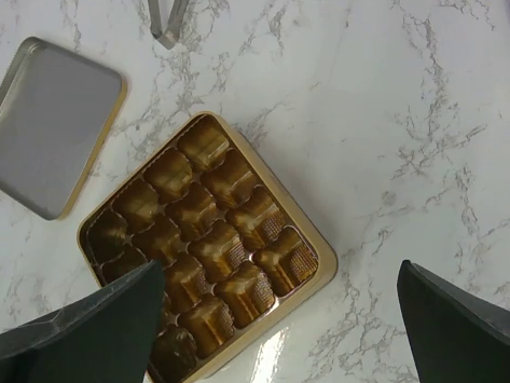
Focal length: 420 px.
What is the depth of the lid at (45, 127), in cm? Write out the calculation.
Actual span ≈ 19.1 cm
Edges: (12, 197), (80, 55)
Span in the image = sqrt((80 - 12)^2 + (197 - 55)^2) = 157 px
Distance = focal length * actual span / span in the image = 420 * 19.1 / 157 = 51.1 cm
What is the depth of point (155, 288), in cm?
14.3
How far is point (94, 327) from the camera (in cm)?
9.7
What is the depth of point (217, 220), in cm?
35.0
